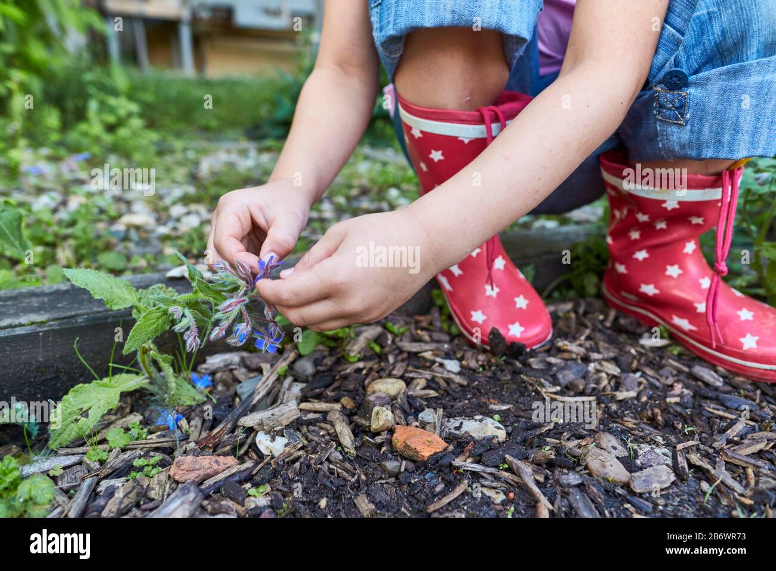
[request] What does the small stone at (200,467) measure lengthwise in m?
[reply] Roughly 0.045 meters.
[request] depth check: the red rubber boot at (489,263) vs the borage plant, which is farther
[reply] the red rubber boot
[request] The pink boot drawstring at (721,248) or the small stone at (200,467), farther from camera?
[reply] My answer is the pink boot drawstring.
